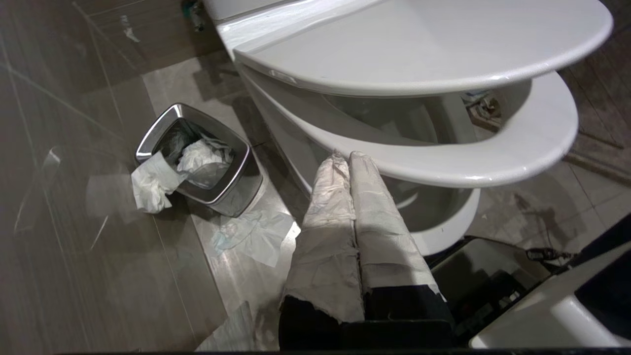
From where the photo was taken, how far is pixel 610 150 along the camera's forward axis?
41.24 inches

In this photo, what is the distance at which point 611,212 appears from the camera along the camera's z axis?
1029mm

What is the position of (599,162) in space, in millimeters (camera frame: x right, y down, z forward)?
(947, -73, 1057)

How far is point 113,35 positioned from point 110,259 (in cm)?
67.0

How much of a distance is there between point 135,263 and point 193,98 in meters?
0.666

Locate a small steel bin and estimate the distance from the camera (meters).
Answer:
(196, 158), 0.833 meters

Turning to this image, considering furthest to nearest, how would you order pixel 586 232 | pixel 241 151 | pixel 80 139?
pixel 586 232 → pixel 241 151 → pixel 80 139

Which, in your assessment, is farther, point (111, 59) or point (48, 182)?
point (111, 59)

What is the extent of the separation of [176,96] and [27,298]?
863 mm

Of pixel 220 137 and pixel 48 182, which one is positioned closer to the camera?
pixel 48 182

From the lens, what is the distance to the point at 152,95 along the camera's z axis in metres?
1.035

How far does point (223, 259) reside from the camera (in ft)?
3.099

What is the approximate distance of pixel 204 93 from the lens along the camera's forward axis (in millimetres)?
1053

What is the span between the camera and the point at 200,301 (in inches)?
29.99

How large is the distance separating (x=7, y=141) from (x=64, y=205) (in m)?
0.095

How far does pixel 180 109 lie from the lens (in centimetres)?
71.8

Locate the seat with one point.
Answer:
[492, 162]

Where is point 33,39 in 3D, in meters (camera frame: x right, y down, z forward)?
(-0.449, -0.230, 0.500)

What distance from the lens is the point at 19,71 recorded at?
0.431 m
